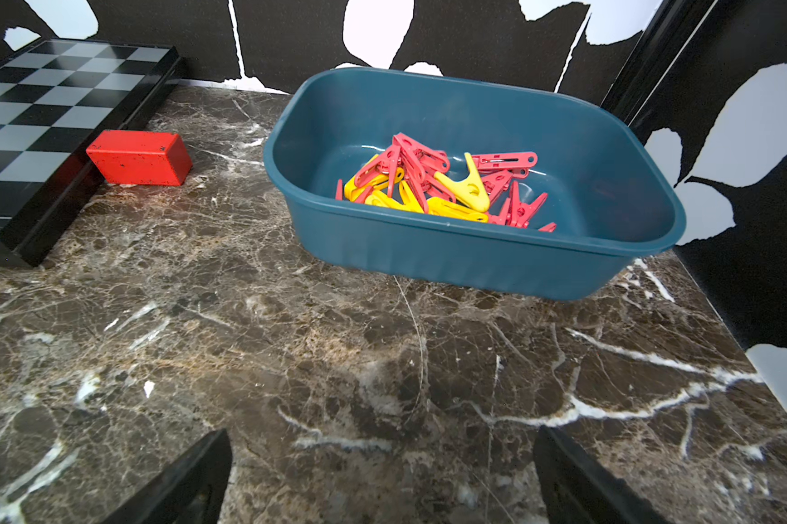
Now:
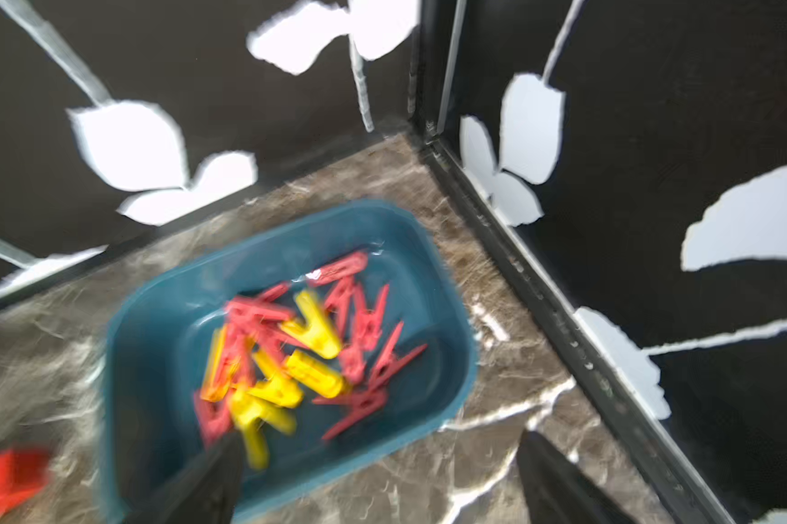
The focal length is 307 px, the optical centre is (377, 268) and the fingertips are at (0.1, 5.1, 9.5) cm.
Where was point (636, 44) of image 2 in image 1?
out of view
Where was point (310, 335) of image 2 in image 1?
[464, 184]
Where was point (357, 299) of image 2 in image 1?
[512, 191]
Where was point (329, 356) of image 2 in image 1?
[476, 207]
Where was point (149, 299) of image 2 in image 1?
[340, 79]
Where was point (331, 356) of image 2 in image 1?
[479, 208]
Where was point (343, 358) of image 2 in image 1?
[488, 218]
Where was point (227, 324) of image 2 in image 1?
[390, 147]
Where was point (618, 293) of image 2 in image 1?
out of view
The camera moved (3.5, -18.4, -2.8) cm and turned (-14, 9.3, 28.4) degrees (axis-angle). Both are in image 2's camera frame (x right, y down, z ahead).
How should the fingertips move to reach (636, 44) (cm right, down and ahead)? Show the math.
Match in image 1: out of view, so can't triangulate
Estimated depth ≈ 17.9 cm
Right of the camera ≈ 15.2 cm
Down from the camera ≈ -12.3 cm
From the fingertips = (right, down, depth) - fingertips = (15.2, -12.3, 17.9) - (0.1, 5.1, 9.5) = (15.1, -17.4, 8.4) cm
Between the fingers? no
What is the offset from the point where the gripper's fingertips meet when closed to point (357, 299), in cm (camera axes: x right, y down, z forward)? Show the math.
Match in image 1: (512, 191)
Lens distortion: small
Without the rotation = (512, 191) rotated by (14, -9.3, -28.4) degrees = (396, 64)
Parallax in y = 64 - 299 = -235 px
Pixels from centre = 64 - 268 = -204 px
Depth = (focal length × move down - pixels from centre × move ahead) / parallax = (307 × (-18.4) - (-204) × (-2.8)) / (-235) = (-5648.8 - 571.2) / (-235) = -6220 / (-235) = 26.5 cm
Right of the camera ≈ -1.7 cm
Down from the camera ≈ 2.5 cm
From the fingertips = (right, down, depth) - fingertips = (-1.7, 2.5, 26.5) - (0.1, 5.1, 9.5) = (-1.8, -2.6, 17.0) cm
Between the fingers? no
